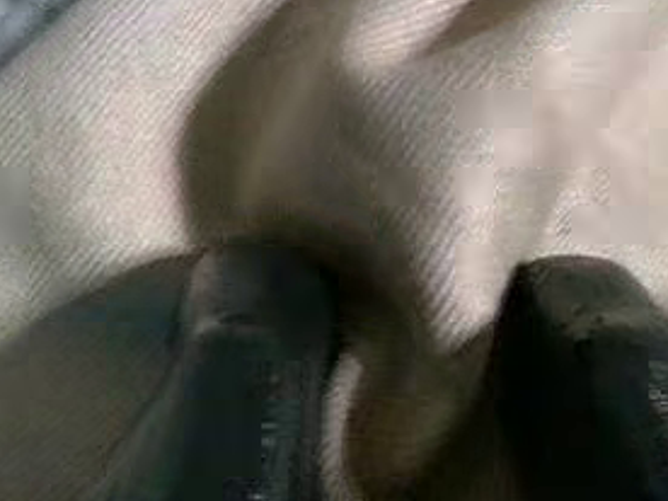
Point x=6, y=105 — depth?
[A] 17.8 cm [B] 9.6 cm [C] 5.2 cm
B
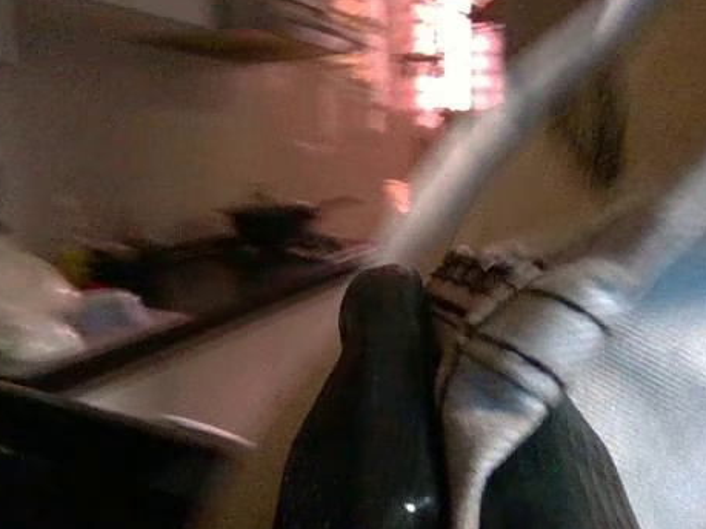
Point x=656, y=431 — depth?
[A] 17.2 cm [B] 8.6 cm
B
